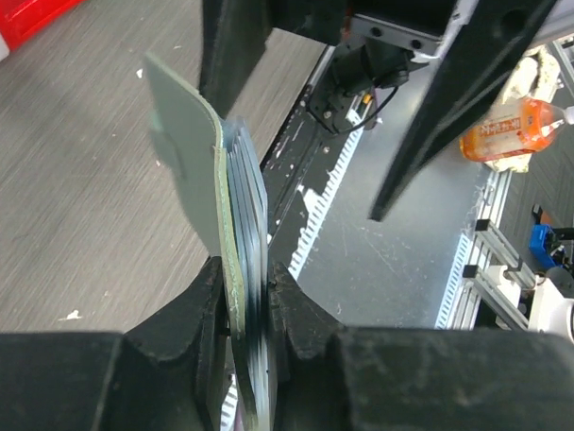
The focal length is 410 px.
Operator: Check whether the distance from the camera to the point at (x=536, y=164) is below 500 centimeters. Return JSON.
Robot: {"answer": true}
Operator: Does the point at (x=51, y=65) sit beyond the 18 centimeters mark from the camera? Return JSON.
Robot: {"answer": true}
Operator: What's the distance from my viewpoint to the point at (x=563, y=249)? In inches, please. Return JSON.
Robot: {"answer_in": 144.2}
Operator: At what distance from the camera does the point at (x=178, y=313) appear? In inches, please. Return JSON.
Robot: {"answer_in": 3.6}
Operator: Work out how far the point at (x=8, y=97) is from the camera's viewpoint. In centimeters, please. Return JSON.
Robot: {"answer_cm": 37.4}
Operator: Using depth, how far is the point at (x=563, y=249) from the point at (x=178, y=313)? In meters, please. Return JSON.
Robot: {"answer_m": 4.290}
